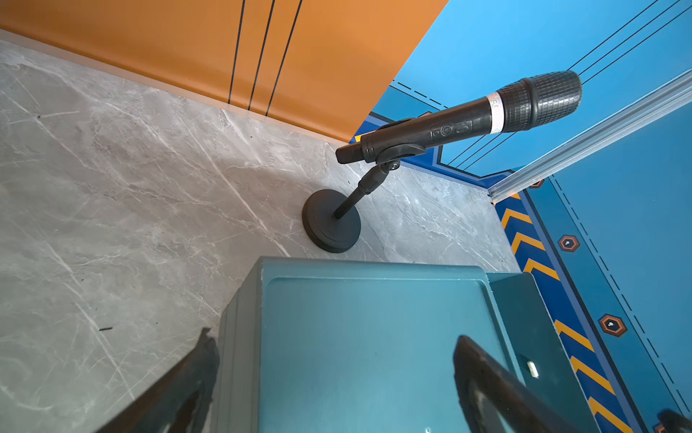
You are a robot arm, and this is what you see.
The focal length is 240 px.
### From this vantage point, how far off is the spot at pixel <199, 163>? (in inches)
About 14.6 in

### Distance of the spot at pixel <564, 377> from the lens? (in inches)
About 9.5 in

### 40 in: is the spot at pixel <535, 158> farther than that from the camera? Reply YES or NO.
NO

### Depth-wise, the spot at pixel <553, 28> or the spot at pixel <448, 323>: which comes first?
The spot at pixel <448, 323>

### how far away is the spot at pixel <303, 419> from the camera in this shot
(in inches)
About 4.3 in

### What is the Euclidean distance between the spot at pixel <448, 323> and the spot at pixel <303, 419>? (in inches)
About 4.6 in

